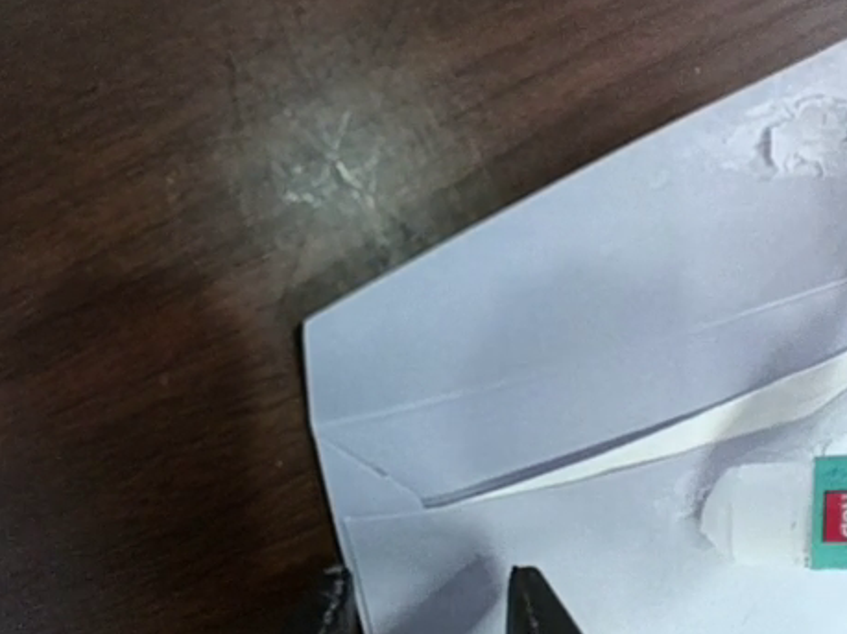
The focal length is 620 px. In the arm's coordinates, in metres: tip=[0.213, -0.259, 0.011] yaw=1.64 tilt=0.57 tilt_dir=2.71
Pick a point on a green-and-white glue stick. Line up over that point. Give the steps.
Green-and-white glue stick: at (829, 511)
Spot straight below the gripper: (424, 583)
Error right in the image: about 0.067 m
Error up in the image: about 0.010 m
Image right, in the arm's axes = (cos(yaw), sin(yaw)) = (cos(1.64), sin(1.64)) = (-0.069, 0.998)
Image up, in the arm's axes = (-sin(yaw), cos(yaw)) = (-0.998, -0.069)
Move = error right * image right + error up * image up = 0.067 * (-0.069, 0.998) + 0.010 * (-0.998, -0.069) = (-0.015, 0.066) m
Target = tip + move = (0.213, -0.259) + (-0.015, 0.066) = (0.198, -0.193) m
Length of the move = sqrt((-0.015)^2 + 0.066^2) = 0.068 m
Lined up already (within 0.02 m)? 0.068 >= 0.02, so no
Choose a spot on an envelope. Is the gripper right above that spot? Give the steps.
Envelope: at (748, 286)
Spot straight below the gripper: (424, 583)
Error right in the image: about 0.070 m
Error up in the image: about 0.052 m
Image right, in the arm's axes = (cos(yaw), sin(yaw)) = (cos(1.64), sin(1.64)) = (-0.069, 0.998)
Image up, in the arm's axes = (-sin(yaw), cos(yaw)) = (-0.998, -0.069)
Move = error right * image right + error up * image up = 0.070 * (-0.069, 0.998) + 0.052 * (-0.998, -0.069) = (-0.057, 0.066) m
Target = tip + move = (0.213, -0.259) + (-0.057, 0.066) = (0.156, -0.193) m
Length of the move = sqrt((-0.057)^2 + 0.066^2) = 0.087 m
Lined up (within 0.02 m)? 0.087 >= 0.02, so no
